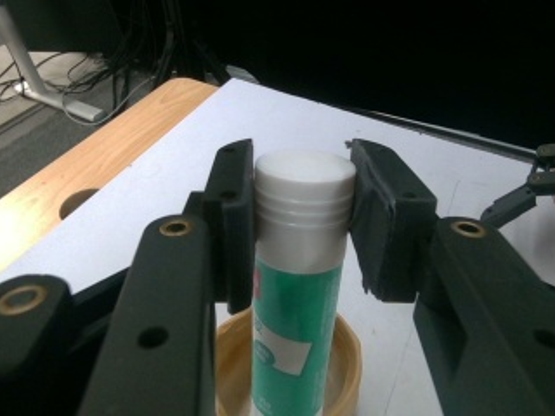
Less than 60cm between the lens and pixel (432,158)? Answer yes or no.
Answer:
Yes
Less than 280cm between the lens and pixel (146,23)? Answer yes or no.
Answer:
Yes
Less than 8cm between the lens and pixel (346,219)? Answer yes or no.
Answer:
No
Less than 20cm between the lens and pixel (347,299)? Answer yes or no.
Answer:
No
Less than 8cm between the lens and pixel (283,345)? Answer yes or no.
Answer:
No
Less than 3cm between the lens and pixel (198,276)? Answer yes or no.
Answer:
No
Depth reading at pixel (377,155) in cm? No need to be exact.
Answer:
~10cm
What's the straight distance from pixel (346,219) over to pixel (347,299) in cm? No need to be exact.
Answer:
~19cm
